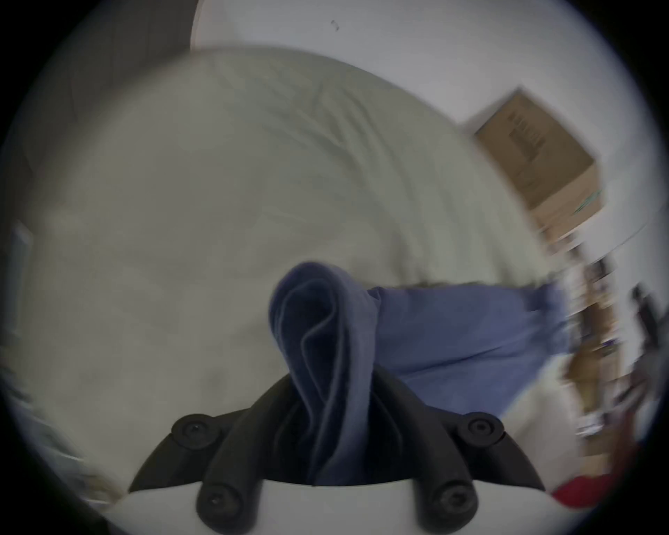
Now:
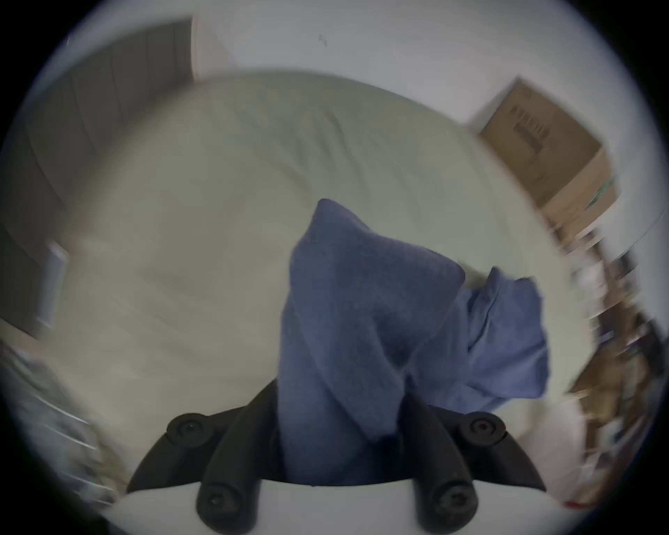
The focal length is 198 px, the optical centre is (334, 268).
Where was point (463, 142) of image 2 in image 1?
[463, 140]
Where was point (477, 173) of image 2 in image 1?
[480, 171]
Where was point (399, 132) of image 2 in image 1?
[413, 121]
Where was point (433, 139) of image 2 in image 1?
[441, 133]
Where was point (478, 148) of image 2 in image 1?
[475, 147]
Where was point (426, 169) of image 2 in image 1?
[445, 161]
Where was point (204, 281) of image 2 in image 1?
[214, 271]
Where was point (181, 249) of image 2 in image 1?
[176, 224]
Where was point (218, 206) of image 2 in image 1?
[230, 167]
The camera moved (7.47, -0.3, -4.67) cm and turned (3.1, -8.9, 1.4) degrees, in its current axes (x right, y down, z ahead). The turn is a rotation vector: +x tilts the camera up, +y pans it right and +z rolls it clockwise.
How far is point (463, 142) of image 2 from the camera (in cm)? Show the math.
In image 1: (463, 140)
Lens distortion: too large to triangulate
Depth: about 49.6 cm
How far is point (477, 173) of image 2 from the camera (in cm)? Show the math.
In image 1: (480, 171)
Lens distortion: too large to triangulate
Depth: about 39.7 cm
